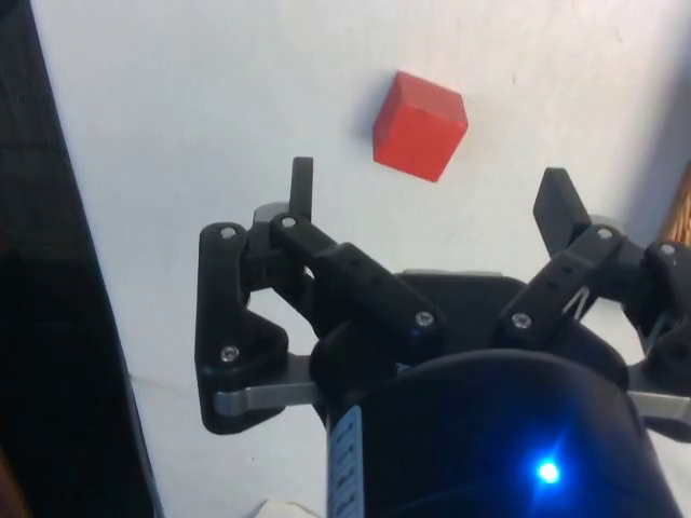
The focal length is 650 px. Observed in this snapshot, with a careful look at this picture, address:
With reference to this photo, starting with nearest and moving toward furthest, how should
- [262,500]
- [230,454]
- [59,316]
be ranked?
[230,454]
[262,500]
[59,316]

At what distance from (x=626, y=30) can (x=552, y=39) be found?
49 mm

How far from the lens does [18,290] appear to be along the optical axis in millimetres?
1566

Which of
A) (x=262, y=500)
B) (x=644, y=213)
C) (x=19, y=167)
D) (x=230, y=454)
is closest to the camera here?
(x=644, y=213)

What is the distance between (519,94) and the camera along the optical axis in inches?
18.73

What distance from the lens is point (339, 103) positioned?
481 mm

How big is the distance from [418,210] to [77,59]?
0.278 m

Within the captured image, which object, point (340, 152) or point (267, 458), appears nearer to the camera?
point (340, 152)

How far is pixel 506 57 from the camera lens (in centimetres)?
45.8

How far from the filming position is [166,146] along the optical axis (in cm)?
50.8

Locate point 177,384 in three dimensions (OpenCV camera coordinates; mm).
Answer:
(-179, 120, 692)

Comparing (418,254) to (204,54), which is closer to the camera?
(204,54)

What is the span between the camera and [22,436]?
1.467 metres

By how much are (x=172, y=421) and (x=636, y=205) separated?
522 mm

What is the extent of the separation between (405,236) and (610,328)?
228 mm

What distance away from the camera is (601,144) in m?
0.501

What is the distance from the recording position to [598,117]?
48.6cm

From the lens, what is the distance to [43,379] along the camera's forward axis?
154.0cm

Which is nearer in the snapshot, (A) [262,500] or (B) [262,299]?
(B) [262,299]

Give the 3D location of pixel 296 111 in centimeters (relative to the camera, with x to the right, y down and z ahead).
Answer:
(-3.8, -11.8, 48.7)

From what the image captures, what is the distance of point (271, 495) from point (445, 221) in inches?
18.27

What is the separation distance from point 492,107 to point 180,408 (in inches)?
18.09

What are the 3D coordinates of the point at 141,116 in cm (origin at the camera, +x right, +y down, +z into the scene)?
(-15.3, -11.5, 49.1)
